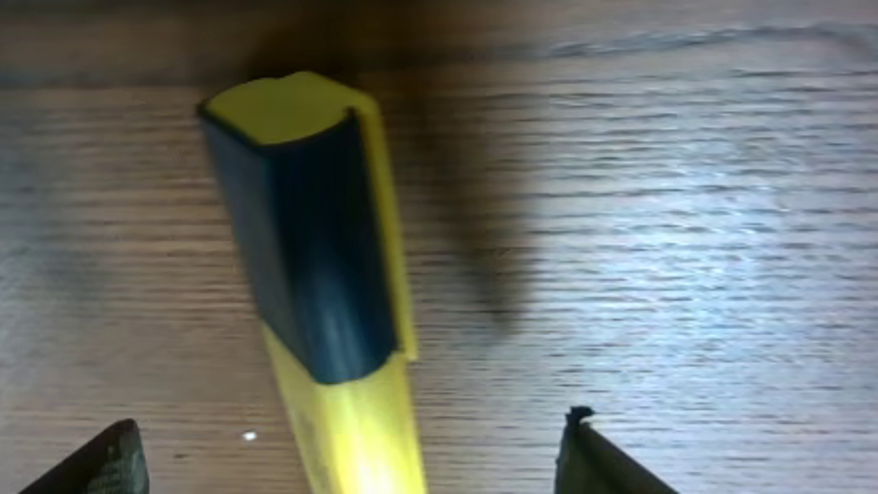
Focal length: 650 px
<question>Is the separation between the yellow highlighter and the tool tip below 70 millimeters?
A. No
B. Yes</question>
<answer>B</answer>
